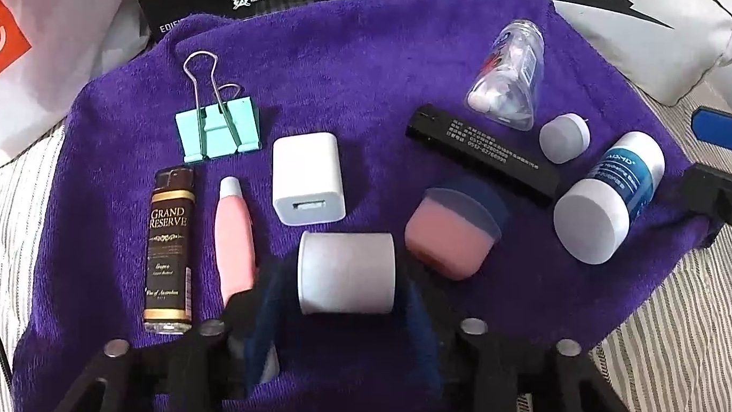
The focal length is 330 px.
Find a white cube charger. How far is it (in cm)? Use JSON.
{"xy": [307, 165], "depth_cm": 12.4}
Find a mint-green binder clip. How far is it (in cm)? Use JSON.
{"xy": [220, 130], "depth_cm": 15.2}
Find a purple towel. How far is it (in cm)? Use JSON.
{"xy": [351, 67], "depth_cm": 18.7}
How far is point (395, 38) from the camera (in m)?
0.192
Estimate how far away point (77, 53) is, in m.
0.165
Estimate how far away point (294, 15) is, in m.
0.173
